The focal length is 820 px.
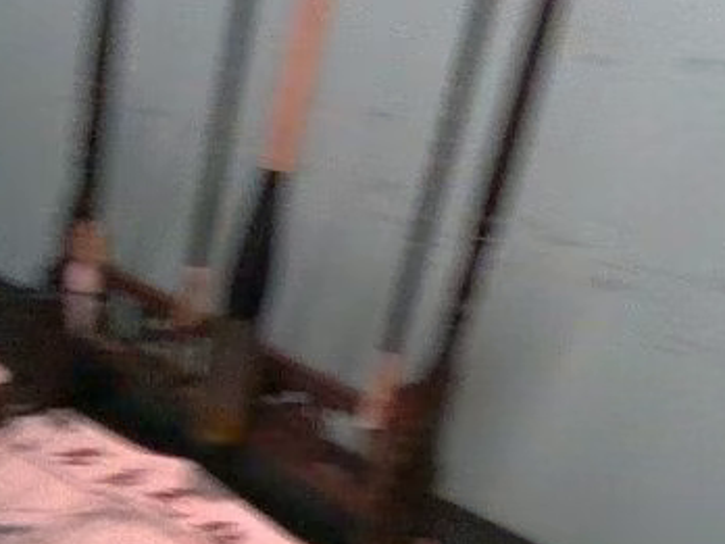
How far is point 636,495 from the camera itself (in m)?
0.457

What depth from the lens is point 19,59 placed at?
643 millimetres

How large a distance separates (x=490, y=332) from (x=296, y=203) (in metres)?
0.153

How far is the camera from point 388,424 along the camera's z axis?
1.213ft

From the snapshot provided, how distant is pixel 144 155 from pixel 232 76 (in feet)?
0.750

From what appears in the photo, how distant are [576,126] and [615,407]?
0.156 meters

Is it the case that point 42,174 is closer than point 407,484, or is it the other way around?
point 407,484

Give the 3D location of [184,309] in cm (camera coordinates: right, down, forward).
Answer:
(-9.3, 2.0, 42.6)

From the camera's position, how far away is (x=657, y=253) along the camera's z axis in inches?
17.19

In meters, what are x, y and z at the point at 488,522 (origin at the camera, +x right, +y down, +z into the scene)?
(0.076, 0.152, 0.493)

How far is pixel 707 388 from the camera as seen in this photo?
43.3 cm

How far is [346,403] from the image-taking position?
38.7 cm

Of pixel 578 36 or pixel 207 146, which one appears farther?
pixel 207 146

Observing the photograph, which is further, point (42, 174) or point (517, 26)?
point (42, 174)

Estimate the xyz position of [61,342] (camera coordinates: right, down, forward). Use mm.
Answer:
(-184, 43, 492)

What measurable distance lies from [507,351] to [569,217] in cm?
8.5

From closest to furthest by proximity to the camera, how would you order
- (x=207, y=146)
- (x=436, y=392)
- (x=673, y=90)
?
(x=436, y=392) → (x=673, y=90) → (x=207, y=146)

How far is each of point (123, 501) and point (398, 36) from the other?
305 mm

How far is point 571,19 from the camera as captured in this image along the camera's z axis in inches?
17.38

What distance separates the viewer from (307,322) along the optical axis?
549mm

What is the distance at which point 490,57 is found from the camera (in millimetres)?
463

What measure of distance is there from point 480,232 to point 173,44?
0.327 metres

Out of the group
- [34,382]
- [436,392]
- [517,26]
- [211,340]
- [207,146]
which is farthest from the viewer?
[207,146]
